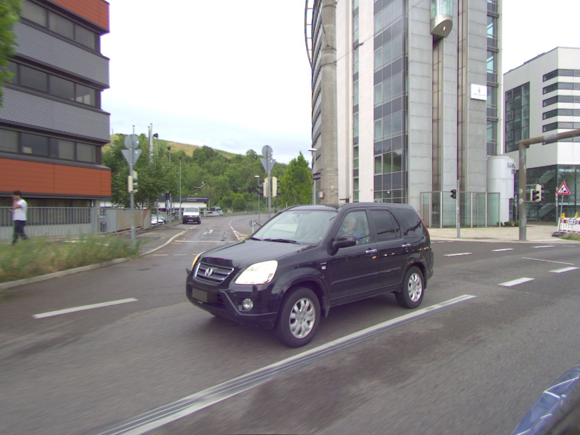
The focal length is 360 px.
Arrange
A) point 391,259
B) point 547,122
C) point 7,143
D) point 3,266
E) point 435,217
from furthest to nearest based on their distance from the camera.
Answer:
point 547,122 → point 435,217 → point 7,143 → point 3,266 → point 391,259

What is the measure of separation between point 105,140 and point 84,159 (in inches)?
81.7

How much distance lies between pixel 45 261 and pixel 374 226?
771cm

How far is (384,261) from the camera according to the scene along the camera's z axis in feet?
17.2

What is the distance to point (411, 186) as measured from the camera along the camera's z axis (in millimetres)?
32054

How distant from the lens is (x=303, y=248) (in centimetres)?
434

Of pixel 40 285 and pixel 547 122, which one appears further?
pixel 547 122

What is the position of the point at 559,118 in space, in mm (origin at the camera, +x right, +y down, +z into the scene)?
(36523, -12951, 51414)

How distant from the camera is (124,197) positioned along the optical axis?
30394 millimetres

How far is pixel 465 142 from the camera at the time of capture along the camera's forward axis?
35.1 m

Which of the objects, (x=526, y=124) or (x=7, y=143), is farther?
(x=526, y=124)

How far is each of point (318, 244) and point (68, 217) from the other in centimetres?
1533

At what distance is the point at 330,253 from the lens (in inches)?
180

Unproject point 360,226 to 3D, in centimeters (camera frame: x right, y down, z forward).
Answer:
(109, 13, 565)

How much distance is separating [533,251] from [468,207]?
22254 millimetres

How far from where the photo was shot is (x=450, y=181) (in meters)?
33.8

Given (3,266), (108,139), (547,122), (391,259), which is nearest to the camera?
(391,259)

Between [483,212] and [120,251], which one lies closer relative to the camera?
[120,251]

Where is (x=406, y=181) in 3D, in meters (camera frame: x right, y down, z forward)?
(10.54, -3.14, 33.59)

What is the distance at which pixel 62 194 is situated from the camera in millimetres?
22663

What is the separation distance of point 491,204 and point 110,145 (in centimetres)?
3613

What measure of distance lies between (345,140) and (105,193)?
2876cm

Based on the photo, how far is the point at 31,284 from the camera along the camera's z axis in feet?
24.3
